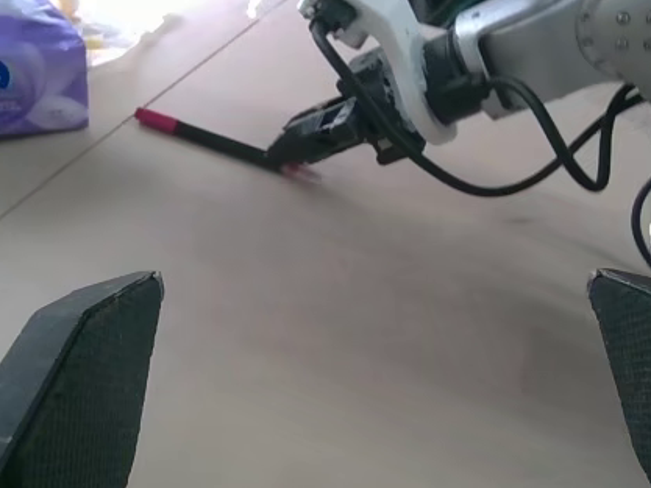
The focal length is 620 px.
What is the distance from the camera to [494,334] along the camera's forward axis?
0.324 metres

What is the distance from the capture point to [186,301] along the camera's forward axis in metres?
0.303

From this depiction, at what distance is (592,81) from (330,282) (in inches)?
6.53

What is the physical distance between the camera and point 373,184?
408 mm

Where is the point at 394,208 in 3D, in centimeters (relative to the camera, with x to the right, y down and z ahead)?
(4.3, -2.2, 39.2)

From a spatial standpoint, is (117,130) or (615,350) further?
(117,130)

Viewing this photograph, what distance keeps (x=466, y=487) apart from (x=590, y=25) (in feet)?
0.697

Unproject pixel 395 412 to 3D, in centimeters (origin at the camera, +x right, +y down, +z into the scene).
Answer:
(3.1, 7.6, 27.4)

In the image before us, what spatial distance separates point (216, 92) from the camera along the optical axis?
472 mm

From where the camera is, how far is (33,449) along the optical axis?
6.0 cm

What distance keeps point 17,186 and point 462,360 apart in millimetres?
262

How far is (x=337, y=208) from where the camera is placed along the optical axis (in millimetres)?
383

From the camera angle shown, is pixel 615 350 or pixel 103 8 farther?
pixel 103 8

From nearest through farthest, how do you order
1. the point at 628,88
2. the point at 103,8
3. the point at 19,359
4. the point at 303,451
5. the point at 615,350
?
the point at 19,359, the point at 615,350, the point at 303,451, the point at 628,88, the point at 103,8

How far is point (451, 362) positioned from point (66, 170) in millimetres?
248

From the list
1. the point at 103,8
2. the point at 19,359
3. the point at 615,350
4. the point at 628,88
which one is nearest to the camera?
the point at 19,359

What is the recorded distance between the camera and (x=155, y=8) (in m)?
0.565

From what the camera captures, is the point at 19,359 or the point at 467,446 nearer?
the point at 19,359

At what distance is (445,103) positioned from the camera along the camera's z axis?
0.330 meters

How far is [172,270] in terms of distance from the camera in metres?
0.319

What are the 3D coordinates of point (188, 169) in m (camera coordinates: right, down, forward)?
(-0.086, -0.047, 0.392)

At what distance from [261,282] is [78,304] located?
0.244 metres

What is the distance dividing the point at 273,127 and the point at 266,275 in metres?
0.156
